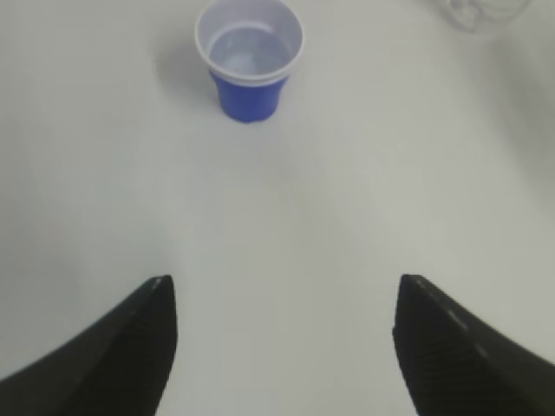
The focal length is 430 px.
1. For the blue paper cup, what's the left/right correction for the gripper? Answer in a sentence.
My estimate is 0.026 metres to the left.
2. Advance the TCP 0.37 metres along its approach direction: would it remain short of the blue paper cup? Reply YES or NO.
NO.
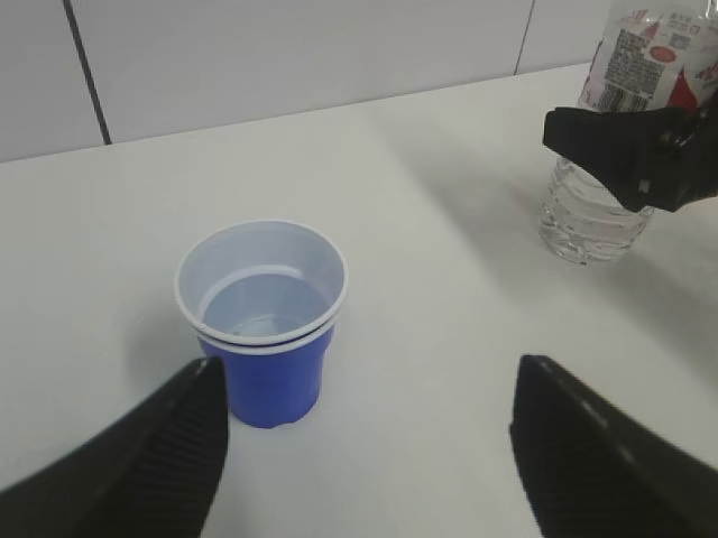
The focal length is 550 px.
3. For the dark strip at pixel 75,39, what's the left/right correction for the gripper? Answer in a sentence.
My estimate is 0.198 metres to the left.
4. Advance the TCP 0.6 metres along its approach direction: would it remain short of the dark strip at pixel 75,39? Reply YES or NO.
NO.
